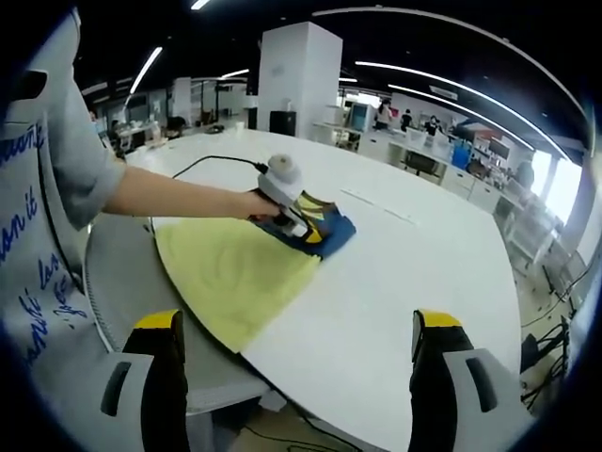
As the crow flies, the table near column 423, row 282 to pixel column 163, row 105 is 6871 mm.
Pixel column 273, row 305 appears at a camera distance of 303 mm.
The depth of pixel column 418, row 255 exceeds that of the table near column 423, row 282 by 72 mm.
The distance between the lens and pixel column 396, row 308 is 307 mm.
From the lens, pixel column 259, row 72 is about 2799 mm away.
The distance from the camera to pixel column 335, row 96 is 3014 mm.
